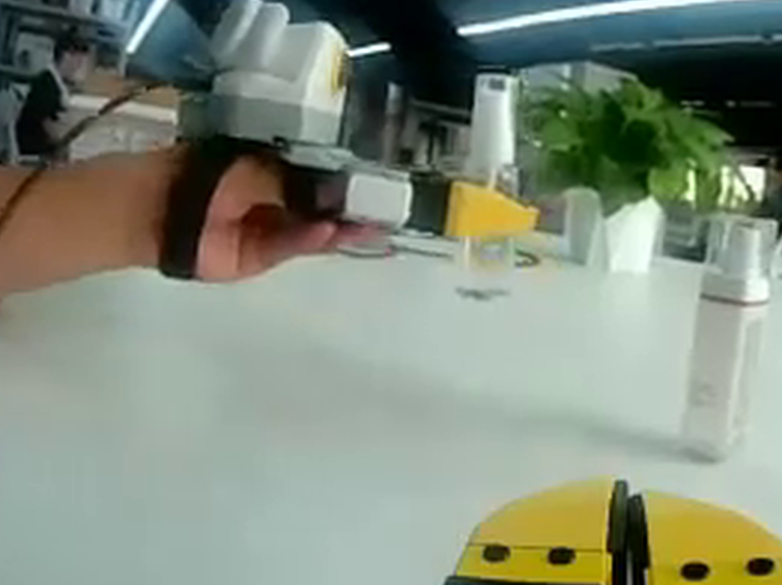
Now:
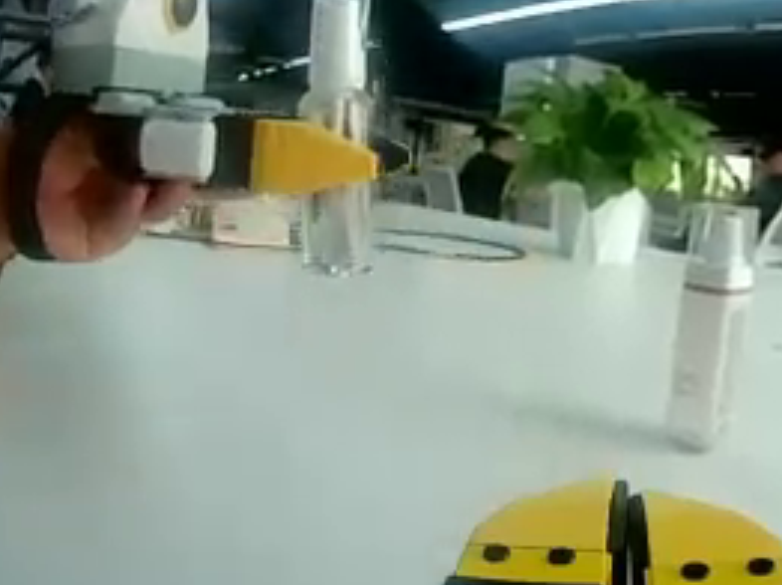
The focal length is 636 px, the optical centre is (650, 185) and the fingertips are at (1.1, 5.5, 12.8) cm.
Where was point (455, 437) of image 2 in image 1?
[473, 445]
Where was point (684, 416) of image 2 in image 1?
[700, 427]
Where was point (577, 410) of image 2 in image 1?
[588, 418]
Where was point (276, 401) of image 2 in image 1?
[296, 406]
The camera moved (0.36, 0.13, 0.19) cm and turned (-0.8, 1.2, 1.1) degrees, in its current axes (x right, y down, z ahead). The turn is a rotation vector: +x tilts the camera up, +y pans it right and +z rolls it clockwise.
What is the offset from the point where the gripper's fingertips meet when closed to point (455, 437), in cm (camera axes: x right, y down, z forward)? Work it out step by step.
In image 1: (473, 445)
Lens distortion: significant, but it mostly cancels in the depth
With the camera's turn undone = (473, 445) rotated by (0.8, -1.2, -1.1) degrees = (465, 440)
Parallax in x = 465 - 455 = 10 px
Pixels from centre = 465 - 650 = -185 px
Depth = (focal length · move right - pixels from centre · move ahead) / parallax = (636 · 0.36 - (-185) · 0.19) / 10 = (228.96 - (-35.15)) / 10 = 264.11 / 10 = 26.4 cm
Right of the camera ≈ -8.9 cm
Down from the camera ≈ 11.5 cm
Offset = (right, down, depth) - fingertips = (-8.9, 11.5, 26.4) - (1.1, 5.5, 12.8) = (-10.0, 6.0, 13.6) cm
Between the fingers? no
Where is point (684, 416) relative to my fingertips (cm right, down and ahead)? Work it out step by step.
In image 1: (700, 427)
Lens distortion: small
With the camera's turn undone = (700, 427) rotated by (0.8, -1.2, -1.1) degrees = (691, 416)
Parallax in x = 691 - 684 = 7 px, too small to triangulate
Depth ≈ 29.7 cm
Right of the camera ≈ 1.7 cm
Down from the camera ≈ 11.4 cm
Offset = (right, down, depth) - fingertips = (1.7, 11.4, 29.7) - (1.1, 5.5, 12.8) = (0.6, 5.9, 16.9) cm
Between the fingers? no
